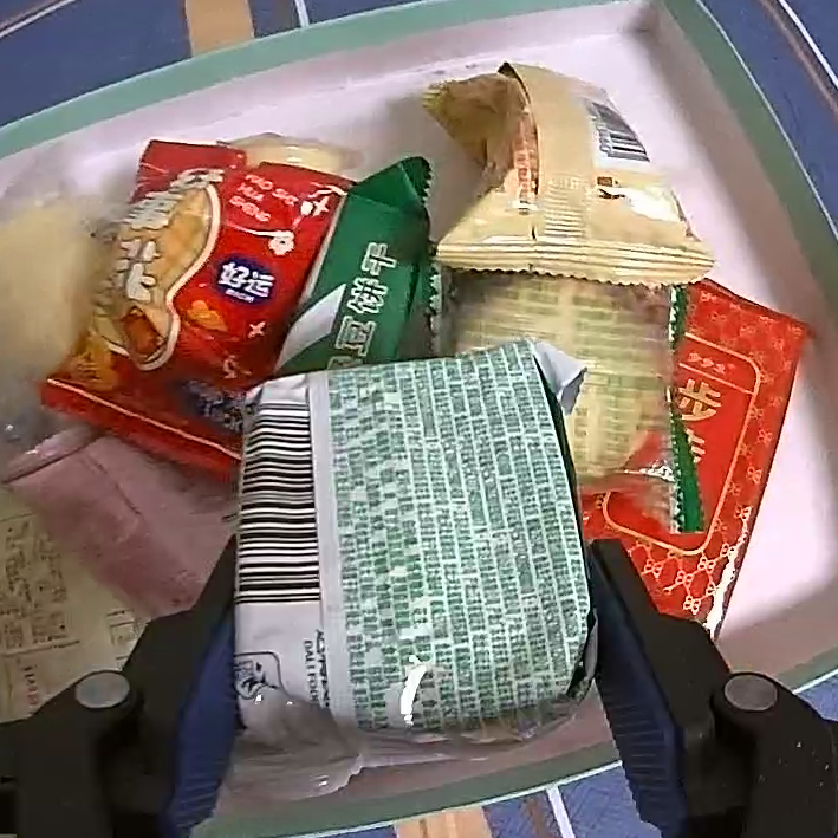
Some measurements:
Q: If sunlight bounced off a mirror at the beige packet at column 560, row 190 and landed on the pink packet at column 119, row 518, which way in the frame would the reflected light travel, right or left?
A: left
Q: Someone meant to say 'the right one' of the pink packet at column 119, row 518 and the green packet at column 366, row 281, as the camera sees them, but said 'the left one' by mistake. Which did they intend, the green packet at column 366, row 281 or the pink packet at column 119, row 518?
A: the green packet
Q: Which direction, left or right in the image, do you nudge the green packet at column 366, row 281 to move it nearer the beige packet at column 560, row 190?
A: right
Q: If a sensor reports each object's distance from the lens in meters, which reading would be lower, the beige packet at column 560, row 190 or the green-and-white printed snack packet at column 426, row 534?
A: the green-and-white printed snack packet
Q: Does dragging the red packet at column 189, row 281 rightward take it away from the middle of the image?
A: no
